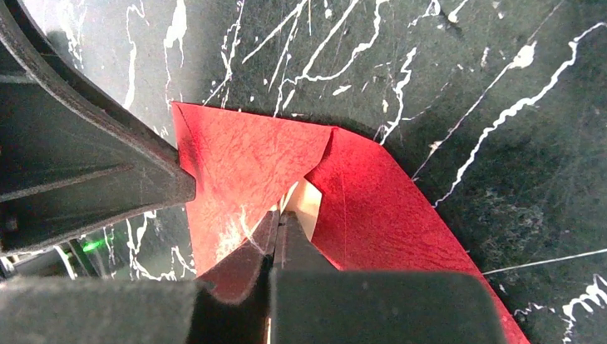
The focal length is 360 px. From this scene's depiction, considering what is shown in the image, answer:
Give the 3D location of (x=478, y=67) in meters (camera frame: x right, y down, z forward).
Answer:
(0.043, -0.026, 0.090)

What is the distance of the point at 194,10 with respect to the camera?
15.5 centimetres

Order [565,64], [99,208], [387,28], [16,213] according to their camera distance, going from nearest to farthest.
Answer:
[565,64] < [387,28] < [16,213] < [99,208]

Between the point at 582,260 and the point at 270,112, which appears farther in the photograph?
the point at 270,112

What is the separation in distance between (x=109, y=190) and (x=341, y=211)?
97mm

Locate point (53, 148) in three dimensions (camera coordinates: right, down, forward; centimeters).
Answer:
(-9.2, -0.9, 13.0)

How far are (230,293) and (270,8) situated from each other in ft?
0.369

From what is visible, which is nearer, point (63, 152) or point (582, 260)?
point (582, 260)

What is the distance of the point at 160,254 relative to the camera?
0.866ft

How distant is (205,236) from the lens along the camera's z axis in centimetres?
19.4

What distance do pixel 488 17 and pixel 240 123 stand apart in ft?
0.327

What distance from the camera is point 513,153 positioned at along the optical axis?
0.090 meters

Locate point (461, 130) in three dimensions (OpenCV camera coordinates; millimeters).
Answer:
(42, -11, 97)

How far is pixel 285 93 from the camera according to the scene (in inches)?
5.30

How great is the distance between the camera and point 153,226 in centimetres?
25.8

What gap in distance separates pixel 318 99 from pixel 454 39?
0.158 ft

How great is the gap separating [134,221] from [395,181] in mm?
236

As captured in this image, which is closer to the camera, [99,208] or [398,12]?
[398,12]

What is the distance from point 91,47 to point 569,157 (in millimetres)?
265

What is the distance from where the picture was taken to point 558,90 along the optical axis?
0.265 ft

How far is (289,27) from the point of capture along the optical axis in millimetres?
124

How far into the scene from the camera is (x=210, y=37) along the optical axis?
153mm

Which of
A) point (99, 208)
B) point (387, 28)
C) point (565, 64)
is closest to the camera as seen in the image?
point (565, 64)
